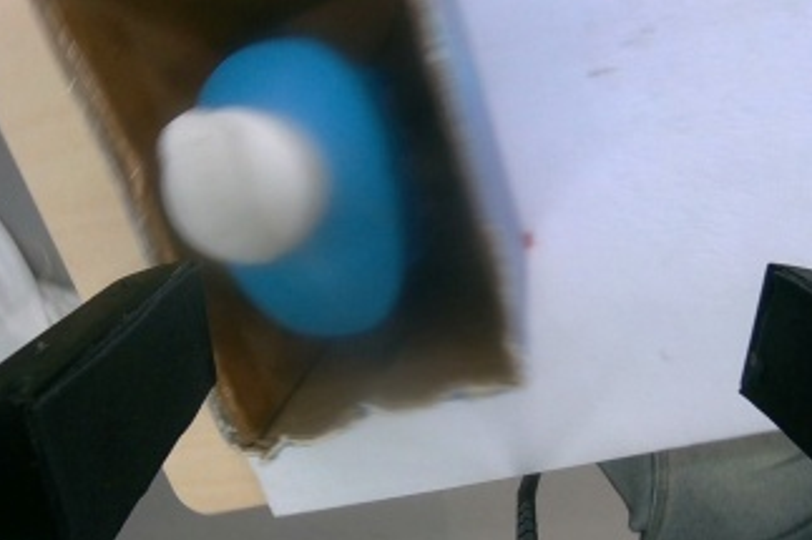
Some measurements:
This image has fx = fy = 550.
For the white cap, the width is 3.4 centimetres.
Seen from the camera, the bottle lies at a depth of 11.1 centimetres.
